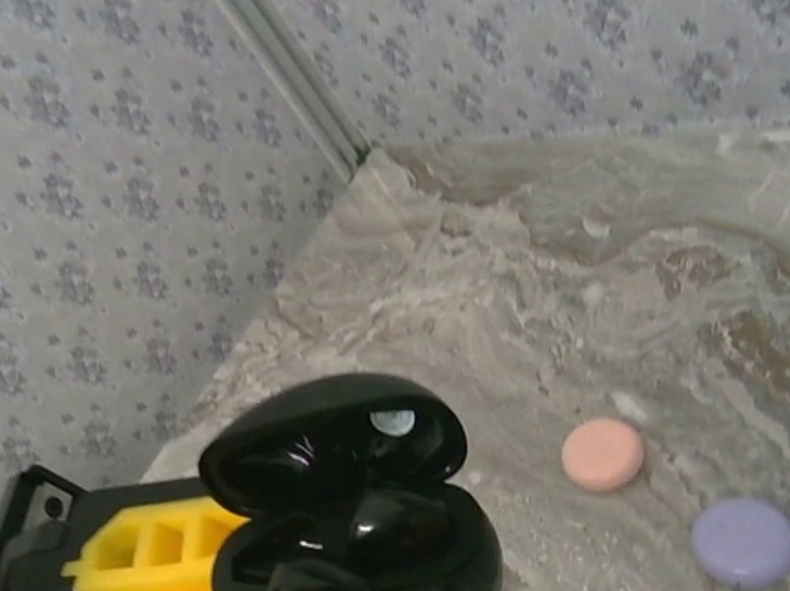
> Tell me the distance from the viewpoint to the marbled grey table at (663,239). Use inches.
21.1 inches
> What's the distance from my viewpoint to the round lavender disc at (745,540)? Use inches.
14.7 inches
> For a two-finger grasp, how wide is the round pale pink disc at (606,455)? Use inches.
2.0 inches
